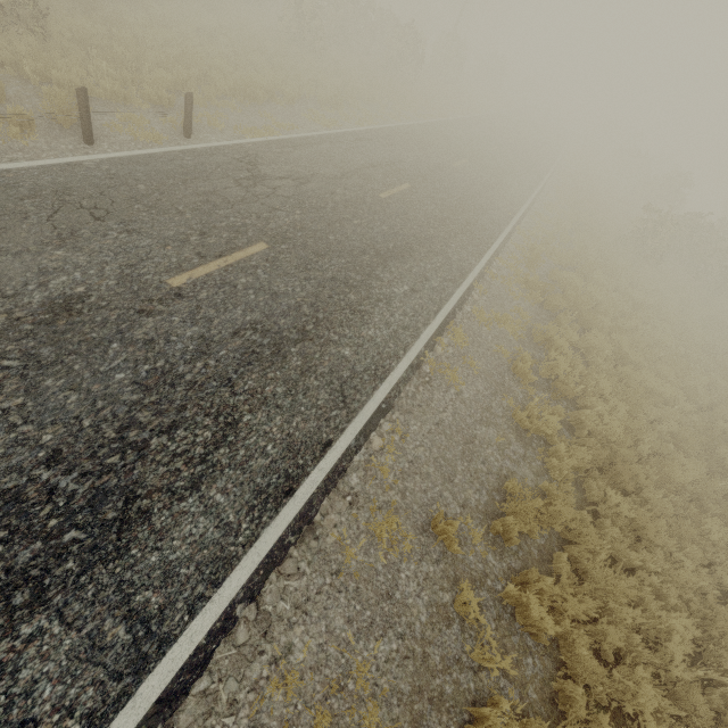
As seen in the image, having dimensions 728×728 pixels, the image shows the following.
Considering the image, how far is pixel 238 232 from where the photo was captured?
7.17 meters

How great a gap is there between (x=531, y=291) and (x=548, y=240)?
5916 mm

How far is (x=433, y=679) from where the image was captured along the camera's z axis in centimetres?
399

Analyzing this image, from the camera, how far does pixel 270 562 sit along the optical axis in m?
4.00

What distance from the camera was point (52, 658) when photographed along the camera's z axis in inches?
114

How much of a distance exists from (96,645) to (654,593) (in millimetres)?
7371

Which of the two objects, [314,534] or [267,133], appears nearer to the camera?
[314,534]

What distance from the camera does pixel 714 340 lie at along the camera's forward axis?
601 inches

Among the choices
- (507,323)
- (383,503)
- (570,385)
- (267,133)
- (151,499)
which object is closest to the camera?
(151,499)

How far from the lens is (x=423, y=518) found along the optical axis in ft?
16.9

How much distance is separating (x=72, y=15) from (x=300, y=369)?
45.9 ft

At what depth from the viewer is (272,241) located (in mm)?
7406

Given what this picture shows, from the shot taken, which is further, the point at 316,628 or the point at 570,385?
the point at 570,385

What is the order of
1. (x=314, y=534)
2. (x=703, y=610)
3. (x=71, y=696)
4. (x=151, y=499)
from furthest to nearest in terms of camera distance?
(x=703, y=610) → (x=314, y=534) → (x=151, y=499) → (x=71, y=696)

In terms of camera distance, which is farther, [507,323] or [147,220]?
[507,323]

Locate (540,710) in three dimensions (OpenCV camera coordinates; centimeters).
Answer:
(208, 407, 428)

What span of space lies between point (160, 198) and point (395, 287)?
498cm

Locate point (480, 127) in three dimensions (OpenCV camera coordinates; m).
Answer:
(8.03, -16.25, 25.06)

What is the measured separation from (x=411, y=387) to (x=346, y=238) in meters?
4.14

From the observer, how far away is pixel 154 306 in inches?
209

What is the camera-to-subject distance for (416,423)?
6219 mm

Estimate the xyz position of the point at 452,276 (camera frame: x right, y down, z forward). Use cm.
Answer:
(235, -232, 970)
